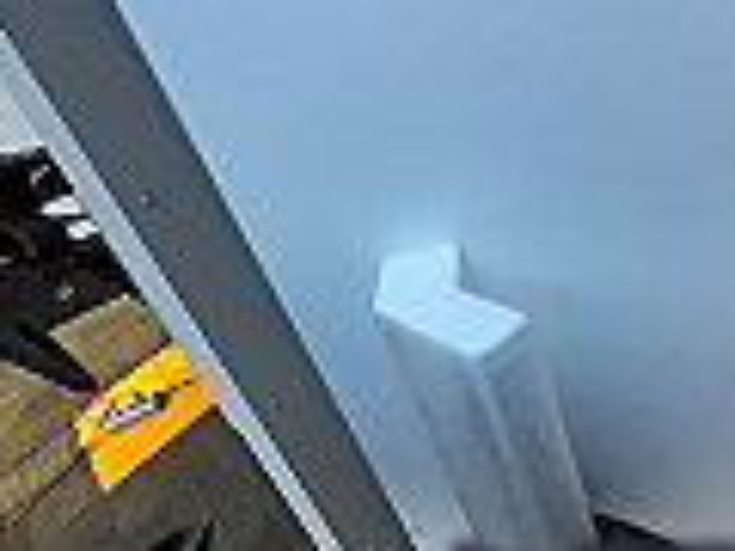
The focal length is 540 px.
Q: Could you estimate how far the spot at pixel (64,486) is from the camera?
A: About 1.78 metres
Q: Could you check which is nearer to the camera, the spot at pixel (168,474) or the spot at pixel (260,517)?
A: The spot at pixel (260,517)
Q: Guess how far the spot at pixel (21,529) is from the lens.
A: About 1.67 metres
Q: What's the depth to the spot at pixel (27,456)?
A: About 2.00 metres
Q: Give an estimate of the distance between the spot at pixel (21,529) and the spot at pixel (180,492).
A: About 0.65 metres
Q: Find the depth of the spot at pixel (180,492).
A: About 1.58 metres
